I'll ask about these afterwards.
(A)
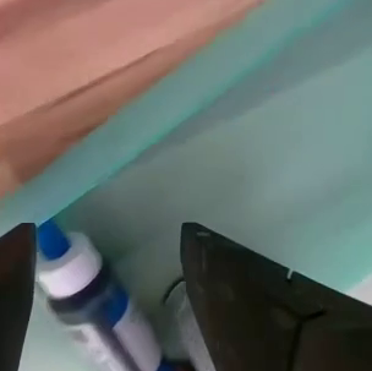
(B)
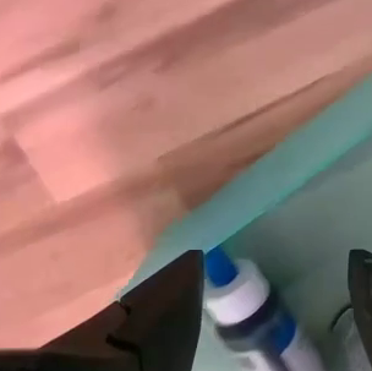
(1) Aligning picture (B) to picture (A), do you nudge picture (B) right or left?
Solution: Left.
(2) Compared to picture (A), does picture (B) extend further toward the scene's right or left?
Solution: Left.
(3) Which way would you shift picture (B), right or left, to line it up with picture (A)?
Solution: Left.
